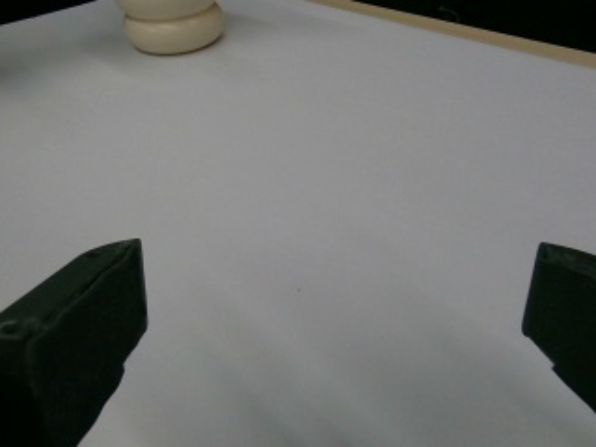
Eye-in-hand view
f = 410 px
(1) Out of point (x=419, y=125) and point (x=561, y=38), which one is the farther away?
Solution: That's point (x=561, y=38).
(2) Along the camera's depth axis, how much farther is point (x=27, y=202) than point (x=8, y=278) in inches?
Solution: Roughly 1.7 inches farther from the camera.
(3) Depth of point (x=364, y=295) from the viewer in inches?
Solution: That's 7.4 inches.
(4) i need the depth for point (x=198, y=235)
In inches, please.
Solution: About 8.7 inches.
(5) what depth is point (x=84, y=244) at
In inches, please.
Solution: It's roughly 8.6 inches from the lens.
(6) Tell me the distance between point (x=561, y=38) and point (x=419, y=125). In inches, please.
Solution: Roughly 54.4 inches.
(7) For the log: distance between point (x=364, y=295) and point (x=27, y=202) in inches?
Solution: About 8.4 inches.
